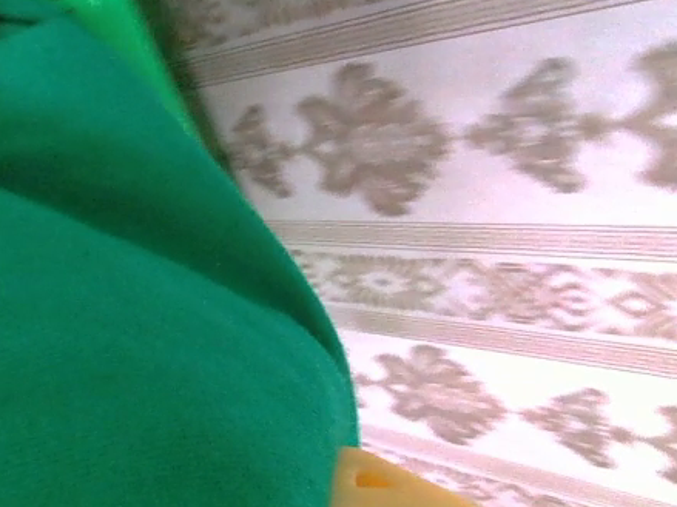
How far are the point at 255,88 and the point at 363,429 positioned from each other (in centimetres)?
21.5

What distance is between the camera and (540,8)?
19.2 cm

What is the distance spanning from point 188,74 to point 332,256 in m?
0.114

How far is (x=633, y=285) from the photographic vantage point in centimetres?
22.6

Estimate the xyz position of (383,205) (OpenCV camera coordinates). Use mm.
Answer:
(19, -21, 269)

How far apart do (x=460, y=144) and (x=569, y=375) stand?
112mm

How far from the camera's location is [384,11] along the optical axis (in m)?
0.220

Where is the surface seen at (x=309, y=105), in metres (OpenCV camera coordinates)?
(-0.013, -0.064, 0.261)

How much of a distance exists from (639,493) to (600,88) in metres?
0.188

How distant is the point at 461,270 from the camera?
0.869ft

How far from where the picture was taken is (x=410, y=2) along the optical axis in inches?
8.38

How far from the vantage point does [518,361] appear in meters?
0.275

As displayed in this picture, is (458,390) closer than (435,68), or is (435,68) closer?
(435,68)

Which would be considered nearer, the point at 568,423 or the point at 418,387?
the point at 568,423

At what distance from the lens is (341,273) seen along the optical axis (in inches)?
12.06

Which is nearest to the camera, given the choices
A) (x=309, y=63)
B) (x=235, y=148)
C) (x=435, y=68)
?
(x=435, y=68)

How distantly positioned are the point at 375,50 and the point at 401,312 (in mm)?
128

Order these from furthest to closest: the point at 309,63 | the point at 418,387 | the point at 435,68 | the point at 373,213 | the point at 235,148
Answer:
the point at 418,387, the point at 235,148, the point at 373,213, the point at 309,63, the point at 435,68

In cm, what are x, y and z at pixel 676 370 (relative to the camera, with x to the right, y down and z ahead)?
(12.8, 4.5, 23.6)

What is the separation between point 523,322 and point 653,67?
0.116 meters

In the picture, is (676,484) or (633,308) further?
(676,484)

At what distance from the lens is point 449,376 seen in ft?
1.001

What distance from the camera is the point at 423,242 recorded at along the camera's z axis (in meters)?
0.268
